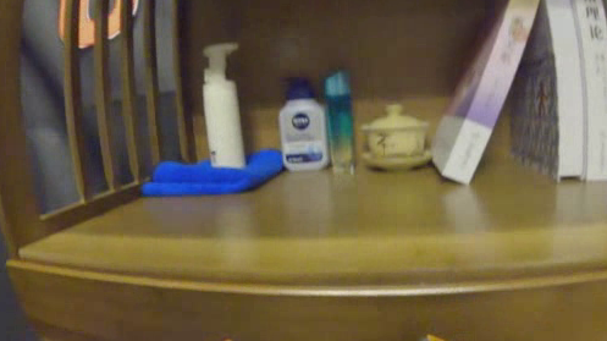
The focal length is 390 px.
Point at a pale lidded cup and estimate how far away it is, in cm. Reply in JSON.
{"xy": [396, 137], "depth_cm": 45.0}
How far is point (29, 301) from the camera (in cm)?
23.7
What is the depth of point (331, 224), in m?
0.289
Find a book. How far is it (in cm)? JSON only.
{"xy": [486, 83], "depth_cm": 34.6}
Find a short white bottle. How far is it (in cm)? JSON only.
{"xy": [303, 127], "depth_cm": 50.7}
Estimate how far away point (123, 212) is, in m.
0.351
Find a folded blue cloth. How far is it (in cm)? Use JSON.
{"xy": [213, 175], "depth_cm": 42.4}
